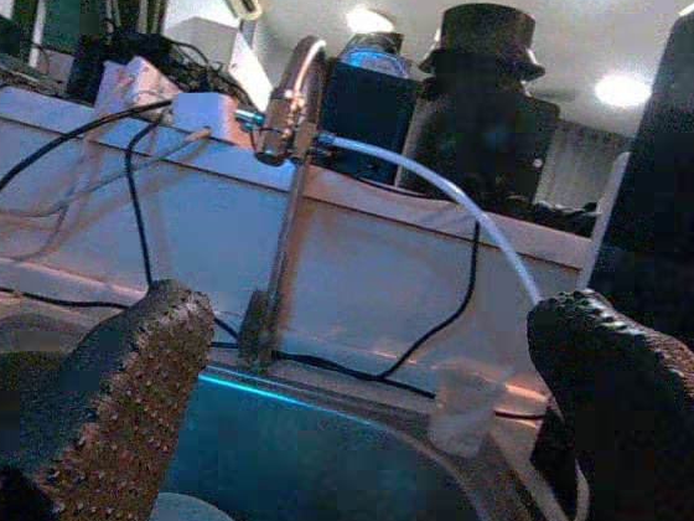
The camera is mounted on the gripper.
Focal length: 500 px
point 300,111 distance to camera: 353 millimetres
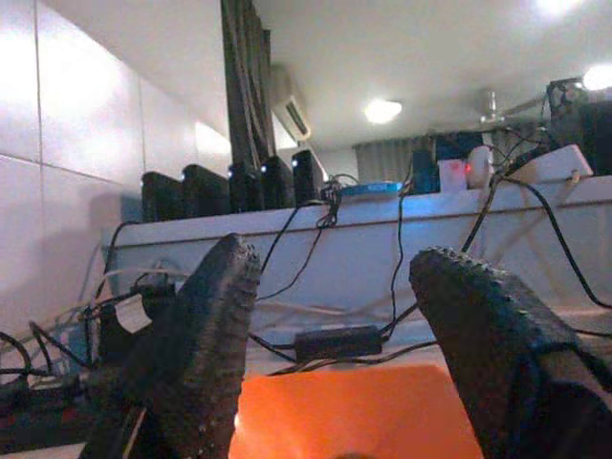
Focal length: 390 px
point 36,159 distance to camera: 590 millimetres
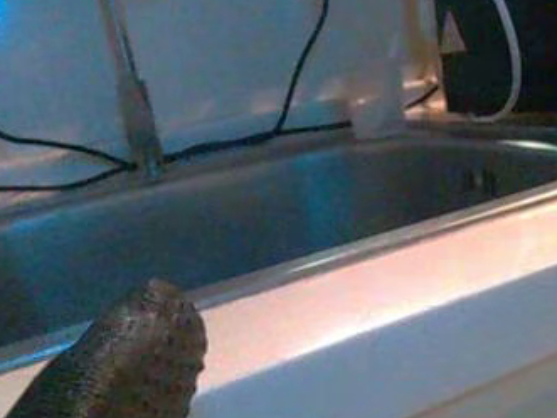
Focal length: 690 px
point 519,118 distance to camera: 600 millimetres
